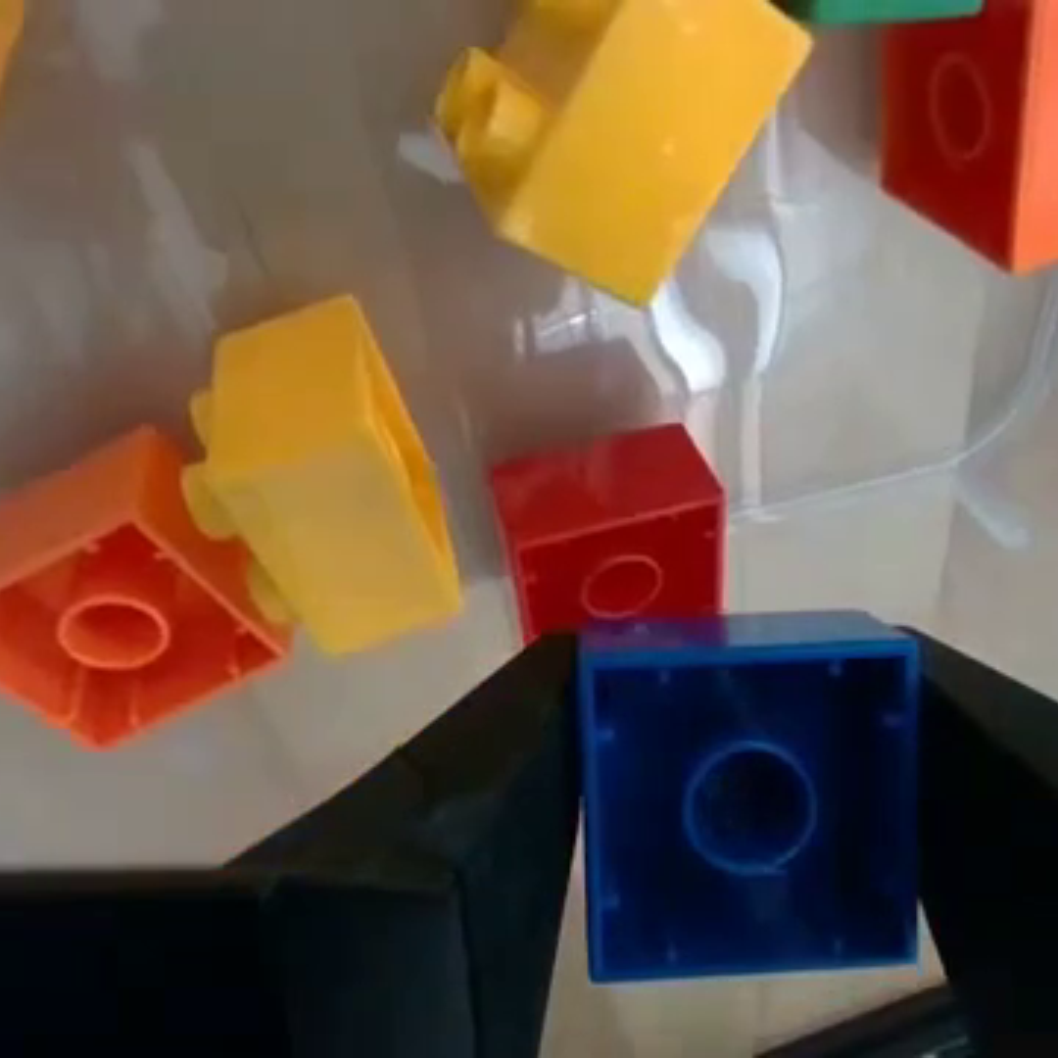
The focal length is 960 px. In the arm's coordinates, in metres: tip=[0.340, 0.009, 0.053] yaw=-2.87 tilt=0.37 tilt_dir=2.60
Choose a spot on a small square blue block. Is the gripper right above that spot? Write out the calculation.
Small square blue block: at (750, 794)
Going straight down, the gripper lands at: (722, 693)
Offset right in the picture ≈ -0.003 m
Offset up in the picture ≈ 0.004 m
Picture right, in the arm's axes = (cos(yaw), sin(yaw)) = (cos(-2.87), sin(-2.87)) = (-0.963, -0.268)
Picture up, in the arm's axes = (-sin(yaw), cos(yaw)) = (0.268, -0.963)
Move = offset right × picture right + offset up × picture up = -0.003 × (-0.963, -0.268) + 0.004 × (0.268, -0.963) = (0.004, -0.003) m
Goal = tip + move = (0.340, 0.009) + (0.004, -0.003) = (0.344, 0.006) m
Distance to move = √(0.004² + (-0.003)²) = 0.005 m
Lined up (within 0.02 m)? 0.005 < 0.02, so yes
